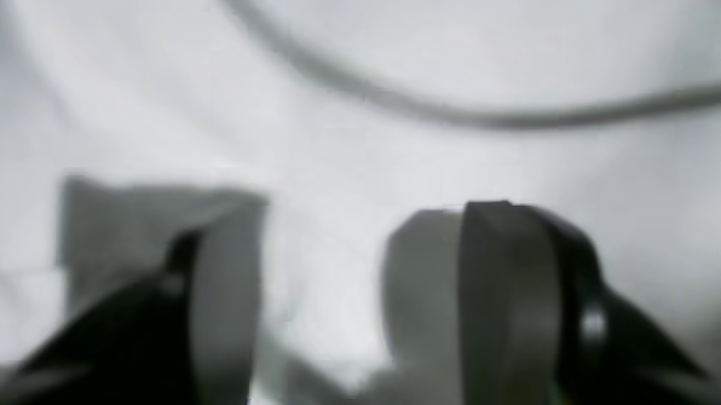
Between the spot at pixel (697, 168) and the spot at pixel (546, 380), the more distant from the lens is the spot at pixel (697, 168).
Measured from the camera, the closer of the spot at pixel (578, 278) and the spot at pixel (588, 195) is the spot at pixel (578, 278).
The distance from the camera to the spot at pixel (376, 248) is 16.3cm.
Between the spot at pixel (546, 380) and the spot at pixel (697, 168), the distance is 10.3cm.
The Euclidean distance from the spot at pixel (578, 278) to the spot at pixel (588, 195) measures 8.4cm.
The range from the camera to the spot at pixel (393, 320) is 16.1cm.
